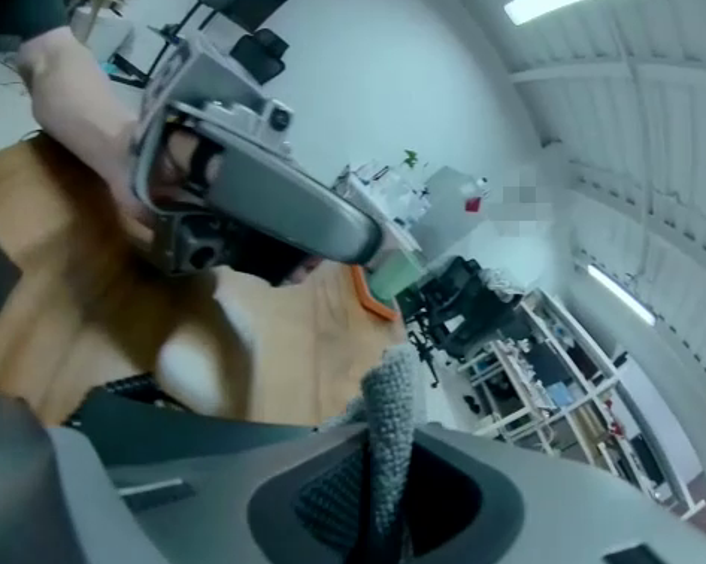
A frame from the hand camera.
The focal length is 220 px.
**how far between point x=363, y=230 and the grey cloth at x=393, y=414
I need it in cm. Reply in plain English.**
Just about 7.3 cm.

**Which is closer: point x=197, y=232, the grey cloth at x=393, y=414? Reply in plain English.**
The grey cloth at x=393, y=414 is in front.

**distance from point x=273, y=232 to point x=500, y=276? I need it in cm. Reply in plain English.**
Looks like 153.3 cm.

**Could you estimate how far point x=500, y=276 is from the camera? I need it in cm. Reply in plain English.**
It's roughly 126.7 cm from the lens.

